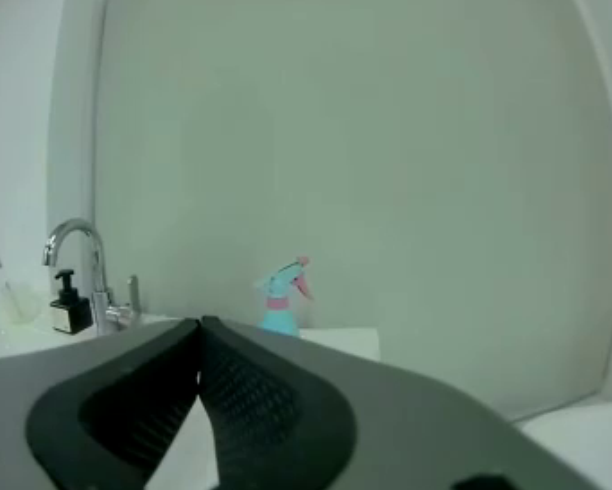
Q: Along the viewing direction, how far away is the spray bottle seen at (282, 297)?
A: Roughly 404 millimeters.
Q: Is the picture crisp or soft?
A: It is rather soft and hazy, with fine details blurred.
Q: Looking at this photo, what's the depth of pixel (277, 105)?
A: Roughly 555 millimeters.
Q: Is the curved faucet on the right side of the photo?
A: No, the curved faucet is on the left side.
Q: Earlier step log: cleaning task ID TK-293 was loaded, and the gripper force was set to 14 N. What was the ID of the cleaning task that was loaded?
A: TK-293
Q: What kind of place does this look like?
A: It looks like a sink area with a tap, in front of a plain pale grey-green wall or panel.
